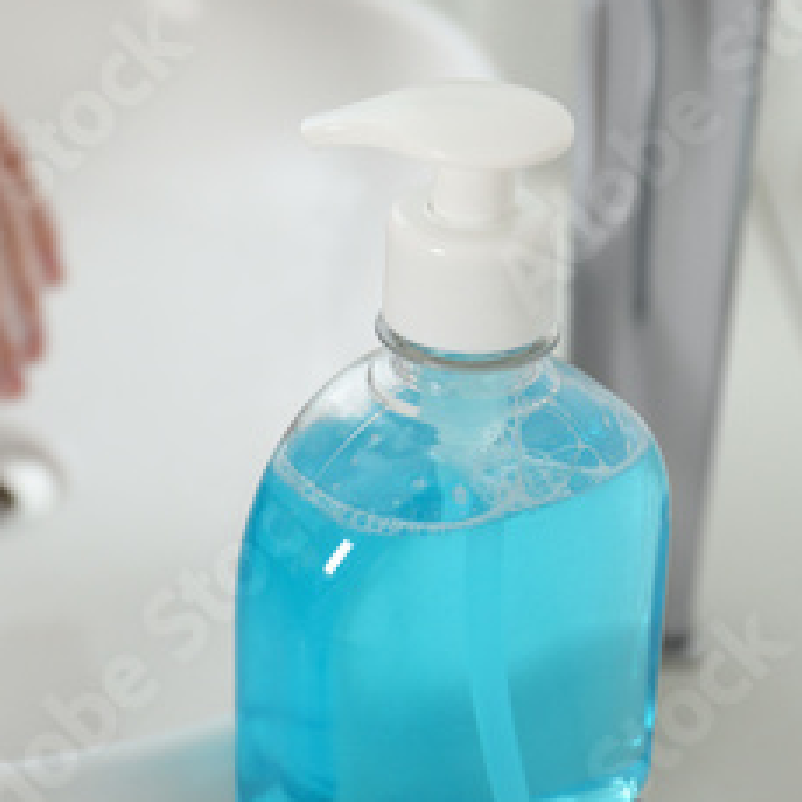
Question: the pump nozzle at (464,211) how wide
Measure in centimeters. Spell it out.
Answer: Five centimetres

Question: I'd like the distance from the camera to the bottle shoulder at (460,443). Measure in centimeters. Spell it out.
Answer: Sixty-four centimetres

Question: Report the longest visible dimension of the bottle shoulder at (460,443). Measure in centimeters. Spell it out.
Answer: Eight centimetres

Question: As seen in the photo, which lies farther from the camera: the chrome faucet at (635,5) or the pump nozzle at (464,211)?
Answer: The chrome faucet

